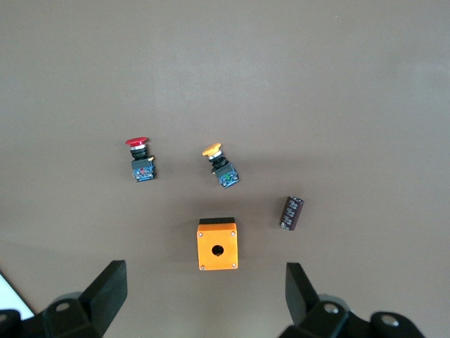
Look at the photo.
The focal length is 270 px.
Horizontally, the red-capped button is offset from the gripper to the left.
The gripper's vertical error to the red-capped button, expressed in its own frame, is 7 cm up.
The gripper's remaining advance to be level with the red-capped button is 33 cm.
